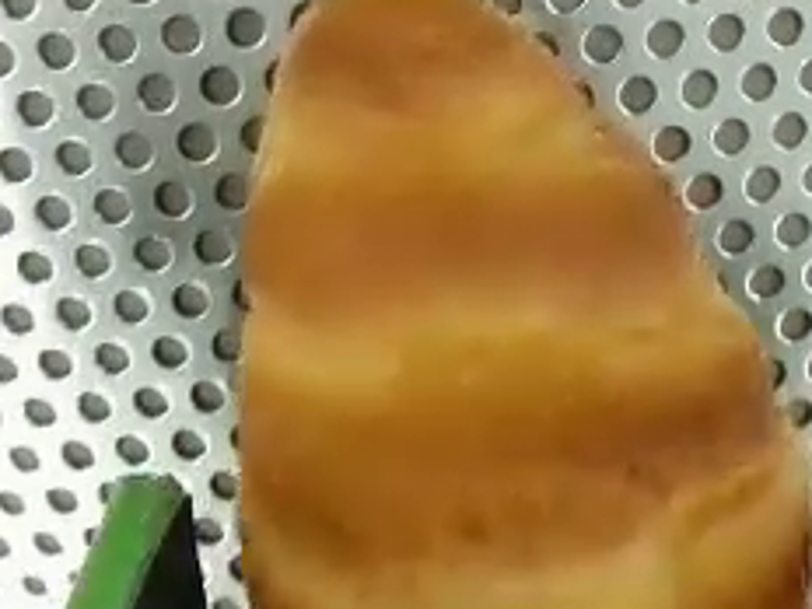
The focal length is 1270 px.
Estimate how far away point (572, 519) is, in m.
0.122
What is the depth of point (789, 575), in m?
0.136
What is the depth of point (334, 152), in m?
0.129
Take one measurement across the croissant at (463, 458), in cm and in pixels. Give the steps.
True span ≈ 6.2 cm
Edges: (243, 458), (806, 458)
Span in pixels = 806 - 243 = 563 px
